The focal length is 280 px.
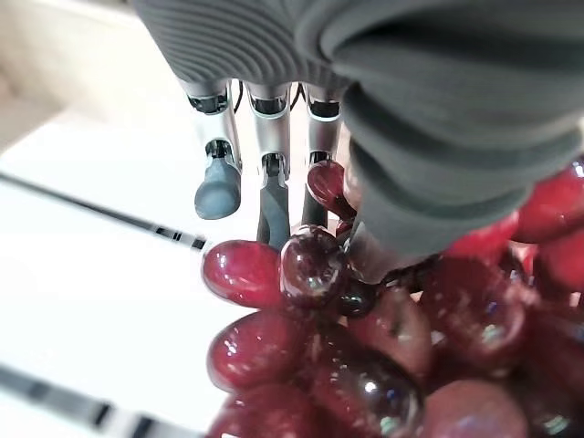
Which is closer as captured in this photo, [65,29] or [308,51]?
[308,51]

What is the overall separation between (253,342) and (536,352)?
0.274 ft

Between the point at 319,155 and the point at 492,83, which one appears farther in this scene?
the point at 319,155

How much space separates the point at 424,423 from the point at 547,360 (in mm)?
40

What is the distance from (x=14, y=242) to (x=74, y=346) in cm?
6.1

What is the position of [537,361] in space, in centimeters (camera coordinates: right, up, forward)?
(7.0, -3.7, 8.2)

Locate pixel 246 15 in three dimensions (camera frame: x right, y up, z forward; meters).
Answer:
(-0.010, 0.044, 0.057)

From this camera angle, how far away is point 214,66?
79mm

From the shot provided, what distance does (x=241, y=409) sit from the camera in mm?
84

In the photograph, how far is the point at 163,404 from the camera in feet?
0.38

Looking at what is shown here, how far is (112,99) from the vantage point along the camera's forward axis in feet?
0.51

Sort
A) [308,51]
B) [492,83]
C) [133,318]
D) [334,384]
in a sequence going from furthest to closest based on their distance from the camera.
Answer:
[133,318] > [334,384] > [308,51] > [492,83]

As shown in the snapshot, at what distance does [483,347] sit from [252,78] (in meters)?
0.10

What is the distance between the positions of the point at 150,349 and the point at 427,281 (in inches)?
4.56

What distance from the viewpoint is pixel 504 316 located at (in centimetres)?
8.7

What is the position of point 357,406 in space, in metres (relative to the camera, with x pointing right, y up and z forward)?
(0.016, -0.045, 0.075)

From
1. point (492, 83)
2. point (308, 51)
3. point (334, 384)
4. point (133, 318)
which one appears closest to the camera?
point (492, 83)

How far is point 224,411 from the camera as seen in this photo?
0.09m

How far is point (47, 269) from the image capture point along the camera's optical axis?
13.3cm

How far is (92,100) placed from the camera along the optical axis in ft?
0.51

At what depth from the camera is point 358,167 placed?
0.06m

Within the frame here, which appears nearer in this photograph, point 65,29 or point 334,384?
point 334,384

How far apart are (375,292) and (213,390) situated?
79mm
